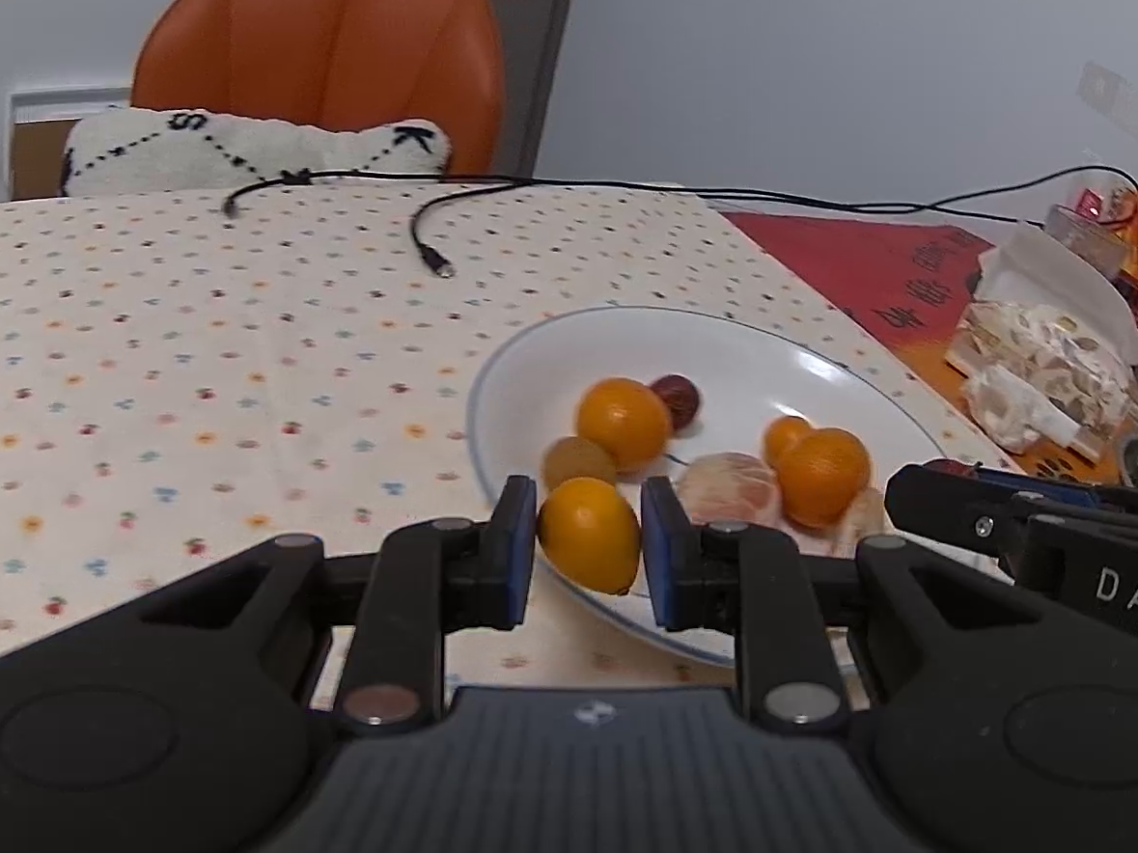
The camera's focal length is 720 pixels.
<question>Edge to edge, how wide is the small orange fruit at (x=624, y=417) in cm?</question>
<answer>About 3.8 centimeters, judging by the image.</answer>
<question>Estimate depth: the small orange fruit at (x=624, y=417). Report lengths in cm.</question>
<answer>I'd estimate 27.8 centimeters.</answer>
<question>Range to the white plate in cm?</question>
<answer>The depth is 35.0 centimeters.</answer>
<question>How far off is the dotted cloth from whoever took this picture in cm?</question>
<answer>Depth: 24.8 centimeters.</answer>
